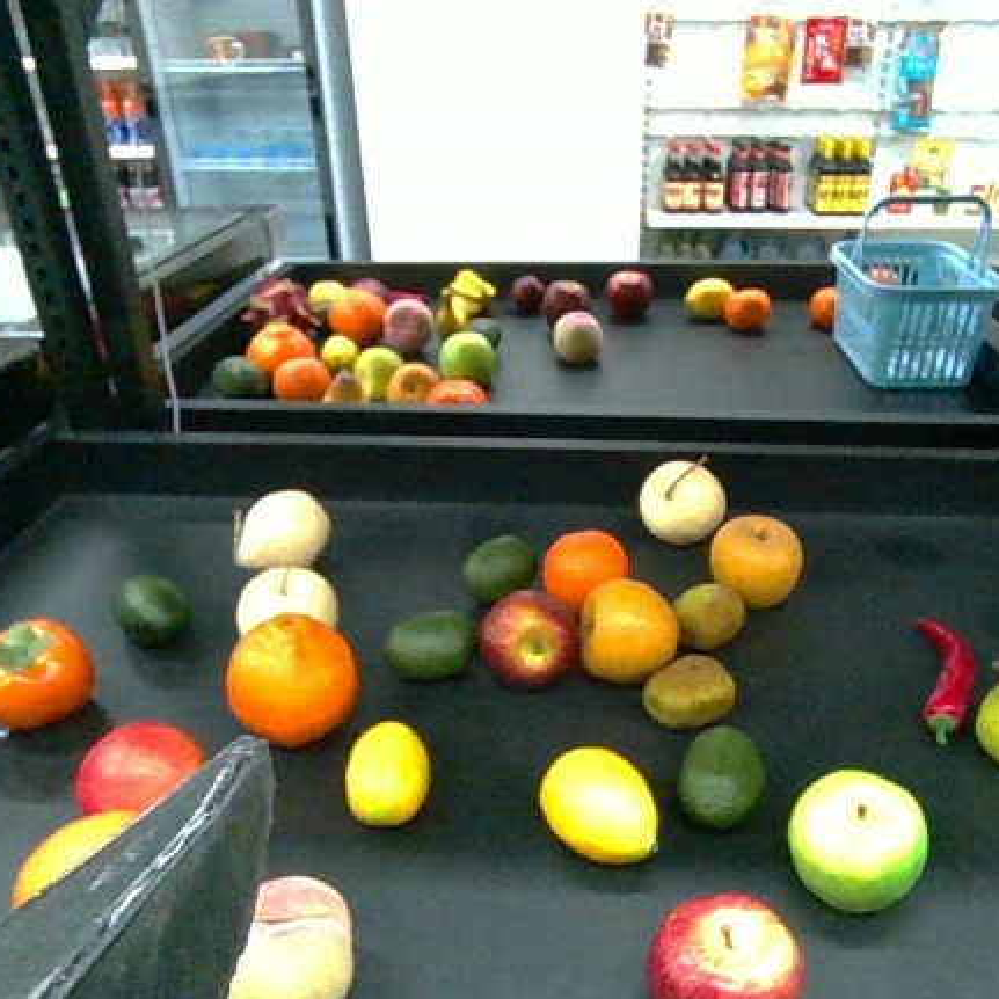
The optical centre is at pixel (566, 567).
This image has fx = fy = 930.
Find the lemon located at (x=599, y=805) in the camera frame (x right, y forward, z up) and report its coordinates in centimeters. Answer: 2.2, 59.7, -15.4
